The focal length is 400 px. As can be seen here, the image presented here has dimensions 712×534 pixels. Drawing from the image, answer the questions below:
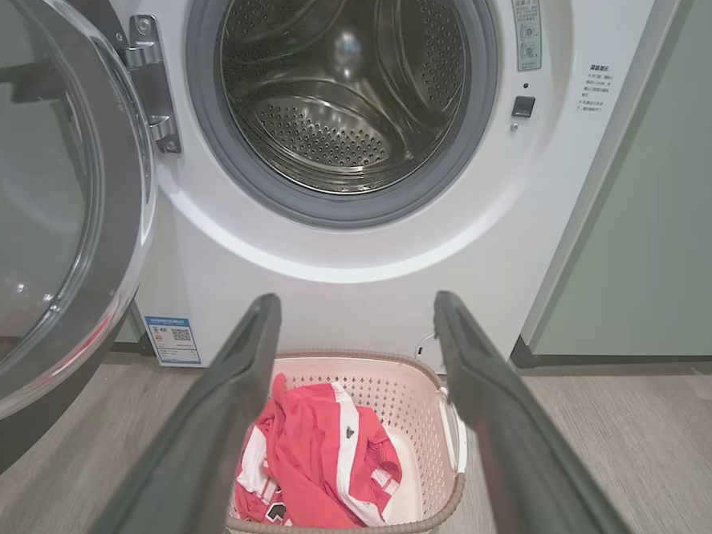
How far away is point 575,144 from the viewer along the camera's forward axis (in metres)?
0.447

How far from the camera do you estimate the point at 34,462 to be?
0.597 meters

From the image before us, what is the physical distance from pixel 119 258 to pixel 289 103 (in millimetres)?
584

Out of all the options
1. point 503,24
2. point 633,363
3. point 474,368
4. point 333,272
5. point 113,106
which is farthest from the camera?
point 633,363

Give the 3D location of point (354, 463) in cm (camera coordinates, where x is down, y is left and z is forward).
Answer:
(25.0, 0.3, 50.8)

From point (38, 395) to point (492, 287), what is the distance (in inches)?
20.61

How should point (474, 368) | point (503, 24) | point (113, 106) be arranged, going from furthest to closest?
point (503, 24) → point (113, 106) → point (474, 368)

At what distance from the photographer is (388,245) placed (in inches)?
22.11

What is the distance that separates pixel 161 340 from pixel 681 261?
817 mm

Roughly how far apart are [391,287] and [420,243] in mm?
79

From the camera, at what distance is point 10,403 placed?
228mm

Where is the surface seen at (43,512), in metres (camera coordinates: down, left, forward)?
(0.340, 0.431, 0.542)

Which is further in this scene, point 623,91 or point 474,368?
point 623,91

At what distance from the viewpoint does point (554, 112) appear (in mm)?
433

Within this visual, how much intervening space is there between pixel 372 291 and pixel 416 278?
68 mm

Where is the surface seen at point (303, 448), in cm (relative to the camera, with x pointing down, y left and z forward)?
(22.9, 6.7, 50.7)

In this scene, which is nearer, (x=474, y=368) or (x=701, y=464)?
(x=474, y=368)

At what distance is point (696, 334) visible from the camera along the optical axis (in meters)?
0.667

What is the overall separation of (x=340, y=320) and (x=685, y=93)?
1.728 feet

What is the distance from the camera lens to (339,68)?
777 millimetres

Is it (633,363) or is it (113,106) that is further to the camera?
(633,363)

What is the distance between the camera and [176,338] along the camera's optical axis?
657mm

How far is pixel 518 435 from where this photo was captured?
0.214 ft
